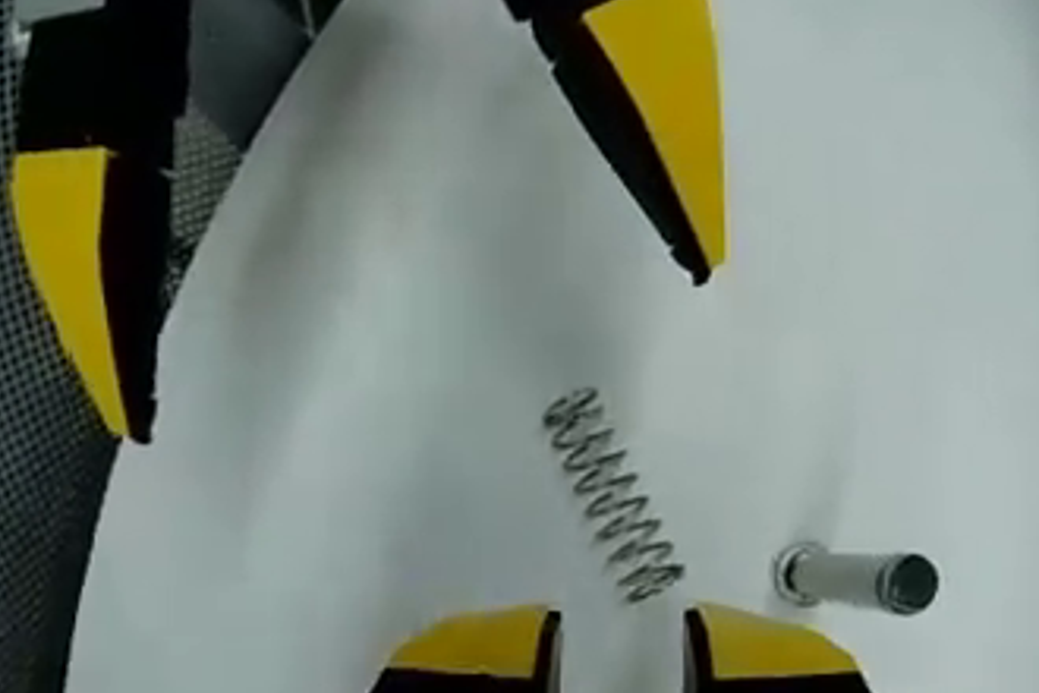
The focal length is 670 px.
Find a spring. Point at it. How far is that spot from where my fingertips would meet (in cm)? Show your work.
Where the fingertips would meet: at (617, 630), depth ≈ 12.5 cm
Spring: at (577, 420), depth ≈ 16.9 cm
Forward = object depth − fingertip depth = 16.9 − 12.5 = 4.4 cm
Right of the fingertips ≈ -0.9 cm
Down from the fingertips ≈ -3.8 cm
Straight-line distance = √(forward² + right² + down²) = √(4.4² + (-0.9)² + (-3.8)²) = 5.9 cm
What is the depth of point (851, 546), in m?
0.16
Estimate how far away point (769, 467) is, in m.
0.17
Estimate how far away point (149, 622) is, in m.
0.14
